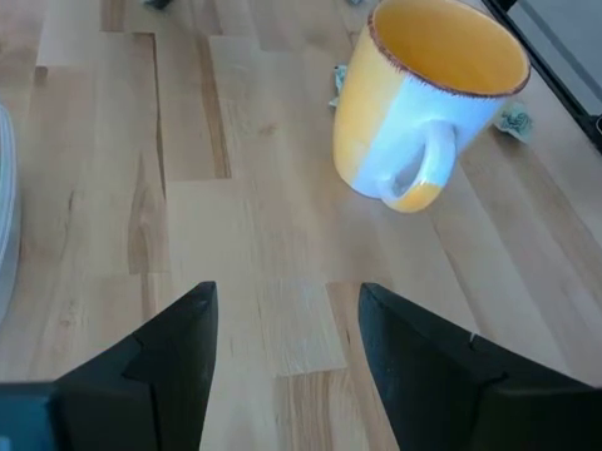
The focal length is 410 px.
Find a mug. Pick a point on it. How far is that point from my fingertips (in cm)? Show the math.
Where the fingertips would meet: at (290, 300), depth: about 11.0 cm
Mug: at (438, 69), depth: about 25.3 cm
Forward = object depth - fingertip depth = 25.3 - 11.0 = 14.3 cm
Right of the fingertips: about 10.6 cm
Down from the fingertips: about -11.9 cm
Straight-line distance = sqrt(forward^2 + right^2 + down^2) = sqrt(14.3^2 + 10.6^2 + (-11.9)^2) = 21.4 cm
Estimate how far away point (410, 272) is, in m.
0.252
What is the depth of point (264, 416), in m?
0.196
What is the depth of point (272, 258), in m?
0.242
